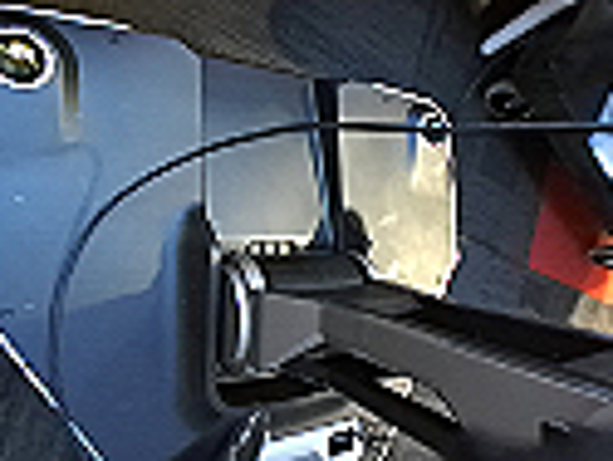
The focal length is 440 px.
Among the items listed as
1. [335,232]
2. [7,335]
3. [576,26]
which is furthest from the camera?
[576,26]

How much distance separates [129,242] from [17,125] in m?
0.144

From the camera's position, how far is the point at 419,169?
0.681 metres

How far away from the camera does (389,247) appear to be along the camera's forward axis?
0.635m

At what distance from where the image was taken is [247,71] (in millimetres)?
588

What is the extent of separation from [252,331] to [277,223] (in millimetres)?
187

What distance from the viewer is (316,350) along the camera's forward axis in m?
0.374

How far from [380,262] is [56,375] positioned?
0.408 metres

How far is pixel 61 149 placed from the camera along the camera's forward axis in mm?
425

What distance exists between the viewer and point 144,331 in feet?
1.477

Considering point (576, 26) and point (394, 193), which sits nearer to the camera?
point (394, 193)

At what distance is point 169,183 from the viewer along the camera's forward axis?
477mm

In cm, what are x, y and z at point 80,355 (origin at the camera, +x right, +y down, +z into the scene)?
(-21.4, 11.9, 41.8)

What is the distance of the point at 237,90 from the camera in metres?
0.575

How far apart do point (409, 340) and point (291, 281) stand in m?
0.180

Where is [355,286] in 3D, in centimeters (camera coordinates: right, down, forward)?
(5.1, 5.9, 45.6)

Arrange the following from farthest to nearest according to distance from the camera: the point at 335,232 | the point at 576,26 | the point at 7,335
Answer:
the point at 576,26
the point at 335,232
the point at 7,335

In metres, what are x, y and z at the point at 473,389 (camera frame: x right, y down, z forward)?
(0.092, 0.088, 0.237)

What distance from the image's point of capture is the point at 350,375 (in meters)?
0.356

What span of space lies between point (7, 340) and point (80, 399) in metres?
0.085

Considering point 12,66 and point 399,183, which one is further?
point 399,183

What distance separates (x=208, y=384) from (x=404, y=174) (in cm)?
40.9
